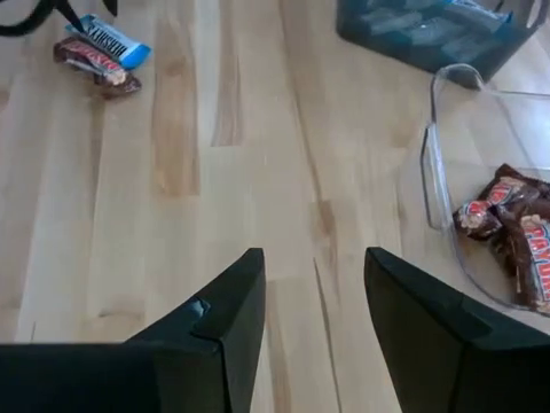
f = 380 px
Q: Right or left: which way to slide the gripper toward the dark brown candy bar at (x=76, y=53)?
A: Left
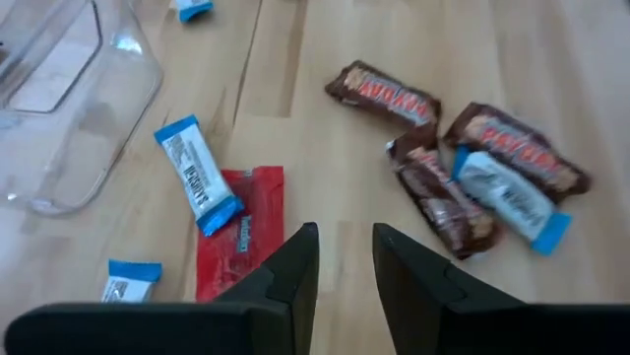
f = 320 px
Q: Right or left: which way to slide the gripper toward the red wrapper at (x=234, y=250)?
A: Left
